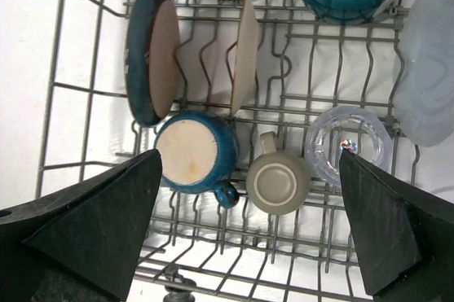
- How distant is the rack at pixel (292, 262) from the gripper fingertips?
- 24.3 cm
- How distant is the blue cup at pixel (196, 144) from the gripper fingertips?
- 16.4 cm
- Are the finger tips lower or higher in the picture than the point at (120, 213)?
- higher
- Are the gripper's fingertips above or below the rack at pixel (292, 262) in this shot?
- above
